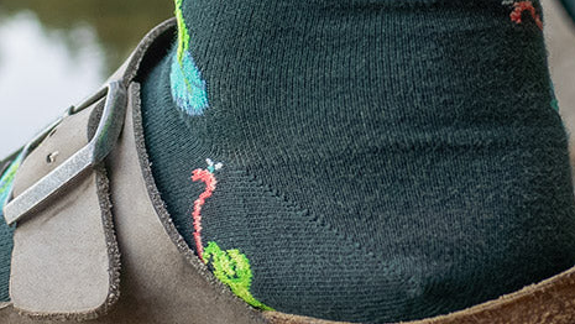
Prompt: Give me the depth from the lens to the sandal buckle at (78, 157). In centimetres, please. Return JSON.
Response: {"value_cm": 53.6}

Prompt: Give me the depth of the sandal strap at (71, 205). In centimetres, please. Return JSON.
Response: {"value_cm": 53.4}

